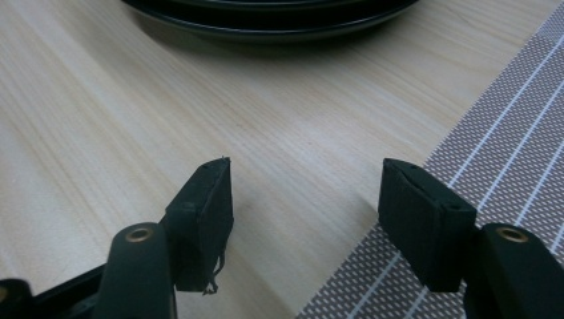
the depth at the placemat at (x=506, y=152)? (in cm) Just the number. 12.2
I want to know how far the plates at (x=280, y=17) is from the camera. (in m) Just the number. 0.128
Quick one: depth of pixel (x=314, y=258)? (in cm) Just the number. 10.1
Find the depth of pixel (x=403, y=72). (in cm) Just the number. 14.9
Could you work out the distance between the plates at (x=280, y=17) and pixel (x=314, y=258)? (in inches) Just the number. 4.0
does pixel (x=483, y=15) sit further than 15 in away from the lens no
